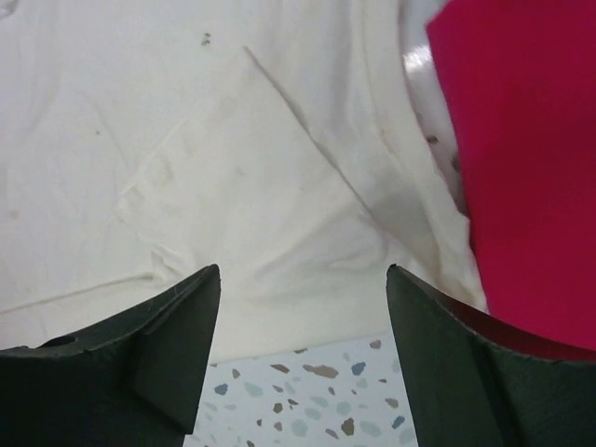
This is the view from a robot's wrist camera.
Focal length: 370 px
Counting only the direction the gripper points, the cloth @ (267, 157) is ahead of the jaw tips by 13.1 cm.
The side-to-side move that centers the gripper on the cloth @ (267, 157) is 2.7 cm to the left.
